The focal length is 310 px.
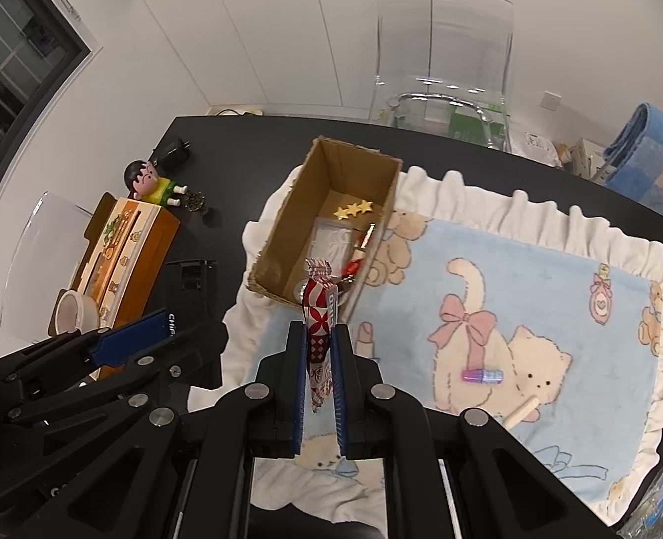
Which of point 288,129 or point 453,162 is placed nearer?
point 453,162

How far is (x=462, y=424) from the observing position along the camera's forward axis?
0.221 ft

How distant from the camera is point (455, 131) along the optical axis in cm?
117.8

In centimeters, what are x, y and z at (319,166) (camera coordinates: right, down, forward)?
(-1.5, -13.2, 37.7)

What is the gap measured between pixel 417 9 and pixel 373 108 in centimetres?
44.7

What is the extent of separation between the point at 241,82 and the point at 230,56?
7.61 inches

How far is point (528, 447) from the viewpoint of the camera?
0.315 m

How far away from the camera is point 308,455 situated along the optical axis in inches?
14.17

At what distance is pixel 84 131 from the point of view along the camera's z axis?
2.906 feet

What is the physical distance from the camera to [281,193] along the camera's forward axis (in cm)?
50.2

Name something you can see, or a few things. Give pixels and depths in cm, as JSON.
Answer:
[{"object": "small purple tube", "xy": [481, 377], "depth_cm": 35.2}, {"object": "red-and-white snack wrapper", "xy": [320, 327], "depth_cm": 12.3}, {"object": "blue cat-print blanket", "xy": [536, 297], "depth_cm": 38.1}]

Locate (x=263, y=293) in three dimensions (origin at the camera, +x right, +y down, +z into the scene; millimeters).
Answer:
(-70, 25, 310)

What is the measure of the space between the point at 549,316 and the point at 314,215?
0.387 m

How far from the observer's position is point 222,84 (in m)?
1.399

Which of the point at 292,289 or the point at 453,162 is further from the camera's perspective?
the point at 453,162

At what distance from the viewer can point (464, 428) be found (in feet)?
0.215

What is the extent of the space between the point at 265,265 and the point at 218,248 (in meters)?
0.203

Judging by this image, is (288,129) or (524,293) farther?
(288,129)
